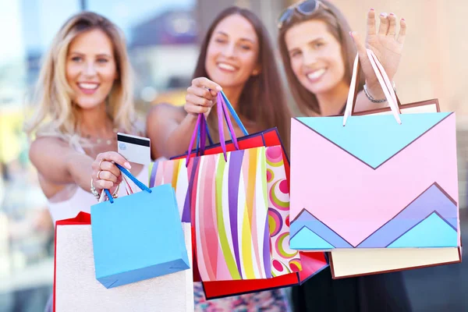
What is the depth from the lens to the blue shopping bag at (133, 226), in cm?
296.3
